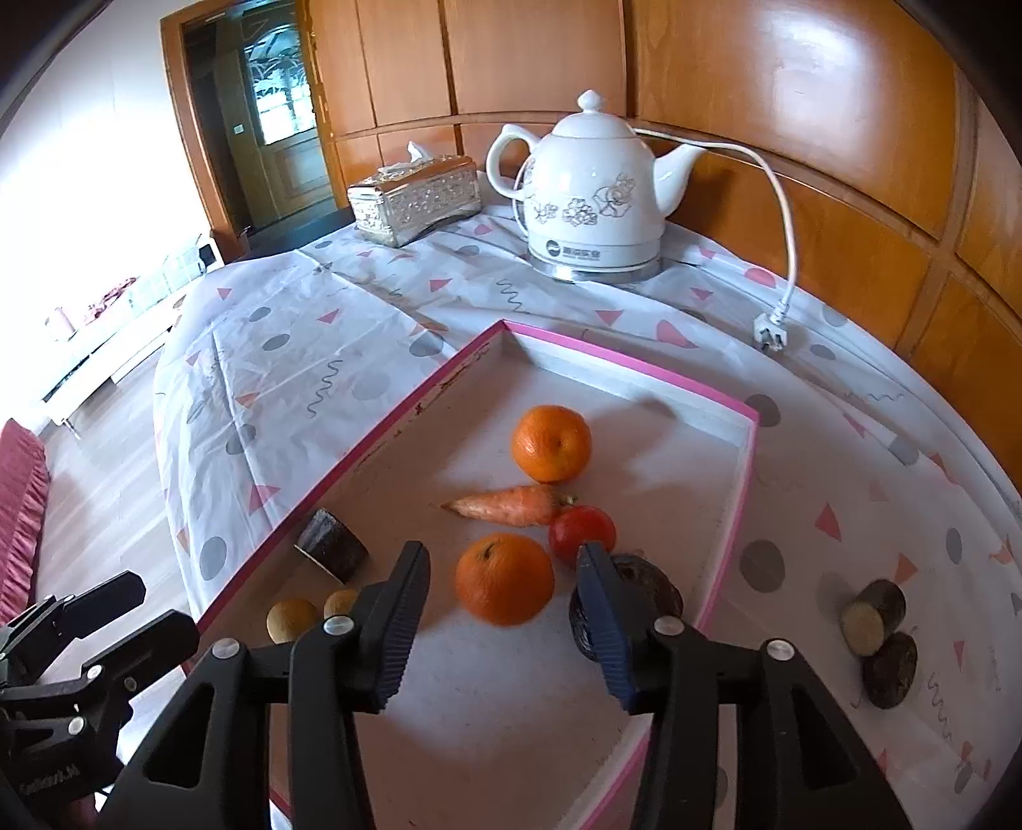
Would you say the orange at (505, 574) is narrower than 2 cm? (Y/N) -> N.
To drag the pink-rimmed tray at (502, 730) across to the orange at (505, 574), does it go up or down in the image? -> Up.
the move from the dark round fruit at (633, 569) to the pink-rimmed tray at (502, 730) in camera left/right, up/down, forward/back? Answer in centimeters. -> 5.5 cm left, then 6.7 cm down, then 2.0 cm back.
